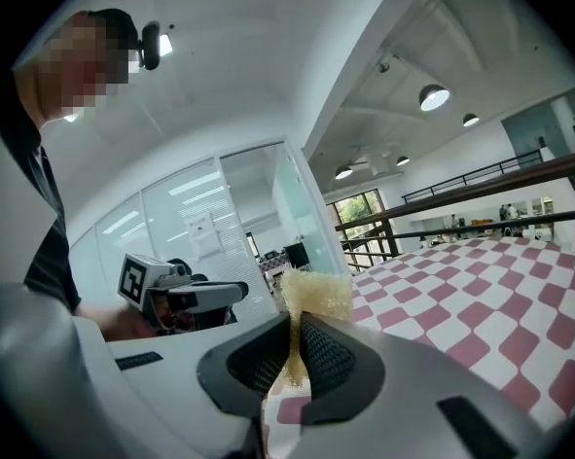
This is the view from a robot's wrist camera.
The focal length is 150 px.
Q: what is the distance from camera to the spot at pixel (272, 237) minus the distance to the sponge @ (314, 296)
(in m) Number only.
A: 4.12
Q: Is distance camera to the spot at pixel (380, 297) smaller than 0.2 m?
A: No.
Q: Is the spot at pixel (288, 327) out past 0.06 m from the camera?
A: Yes.
Q: how about the spot at pixel (295, 253), is it farther than 2 m from the camera
A: Yes.
Q: Tell me the distance from the viewpoint to the spot at pixel (250, 145). (in m) Number only.
A: 1.69
Q: Along the viewing direction, how far away is the spot at pixel (182, 248), in m? Number only.
A: 1.41
